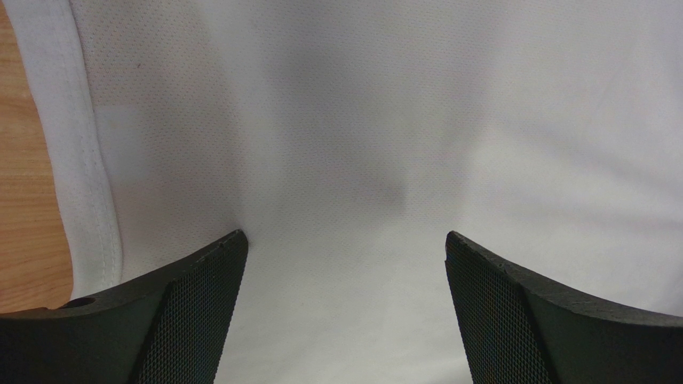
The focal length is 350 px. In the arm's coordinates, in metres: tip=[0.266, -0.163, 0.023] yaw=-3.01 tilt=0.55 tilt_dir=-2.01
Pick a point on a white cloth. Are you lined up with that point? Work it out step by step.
White cloth: at (352, 127)
Where the gripper would land: (333, 220)
Gap right in the picture ≈ 0.008 m
Gap up in the picture ≈ 0.044 m
Picture right, in the arm's axes = (cos(yaw), sin(yaw)) = (cos(-3.01), sin(-3.01)) = (-0.991, -0.131)
Picture up, in the arm's axes = (-sin(yaw), cos(yaw)) = (0.131, -0.991)
Move = gap right × picture right + gap up × picture up = 0.008 × (-0.991, -0.131) + 0.044 × (0.131, -0.991) = (-0.002, -0.045) m
Goal = tip + move = (0.266, -0.163) + (-0.002, -0.045) = (0.264, -0.208) m
Length of the move = √((-0.002)² + (-0.045)²) = 0.045 m
Lined up (within 0.02 m)? 0.045 ≥ 0.02, so no
